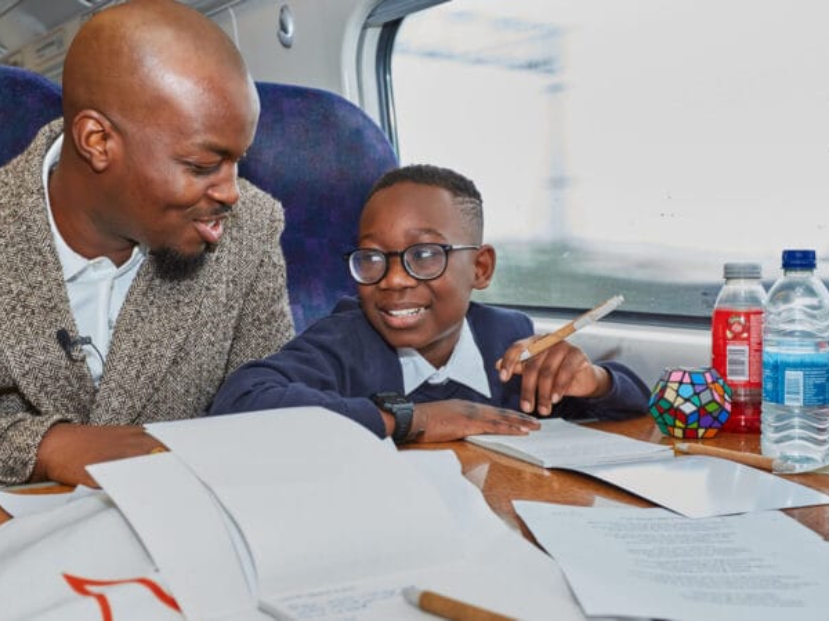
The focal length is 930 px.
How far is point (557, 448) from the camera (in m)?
1.171
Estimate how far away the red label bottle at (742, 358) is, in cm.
136.6
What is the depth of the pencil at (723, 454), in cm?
110.6
